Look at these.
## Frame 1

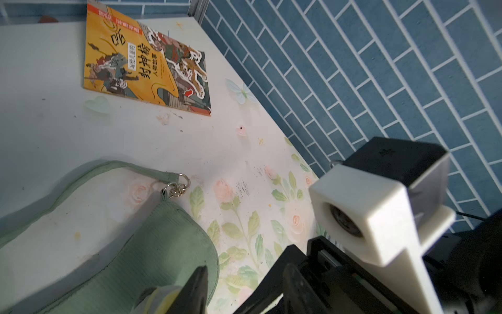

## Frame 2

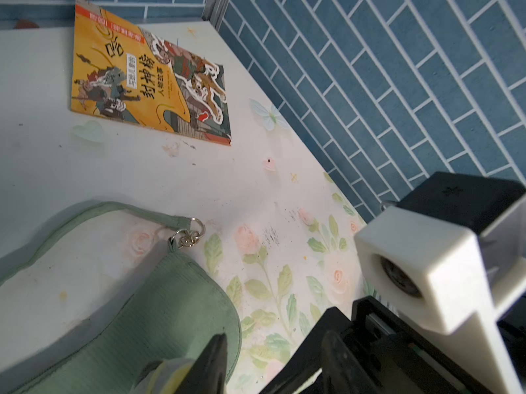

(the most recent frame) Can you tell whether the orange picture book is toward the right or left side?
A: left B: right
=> A: left
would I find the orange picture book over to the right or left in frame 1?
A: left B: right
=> A: left
